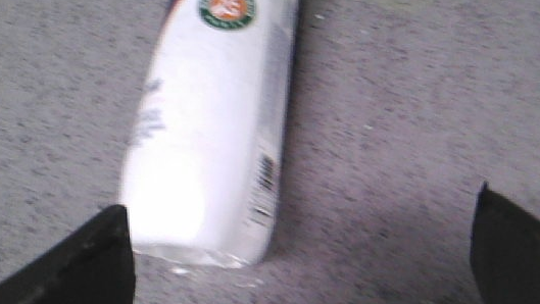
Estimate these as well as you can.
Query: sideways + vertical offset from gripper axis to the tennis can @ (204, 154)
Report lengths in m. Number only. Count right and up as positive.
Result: [-0.043, -0.031]
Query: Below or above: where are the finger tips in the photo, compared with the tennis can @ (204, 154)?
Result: below
